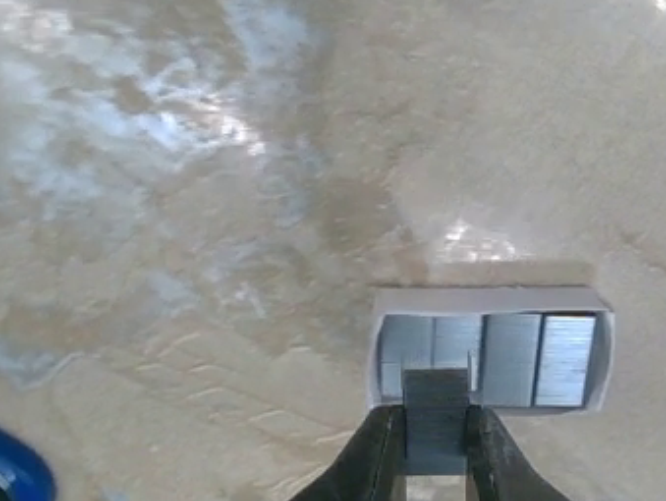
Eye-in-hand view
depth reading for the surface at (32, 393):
20 cm
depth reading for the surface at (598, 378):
18 cm
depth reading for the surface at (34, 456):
21 cm
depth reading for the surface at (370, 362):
19 cm
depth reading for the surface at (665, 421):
20 cm
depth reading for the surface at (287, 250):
18 cm
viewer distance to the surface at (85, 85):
17 cm
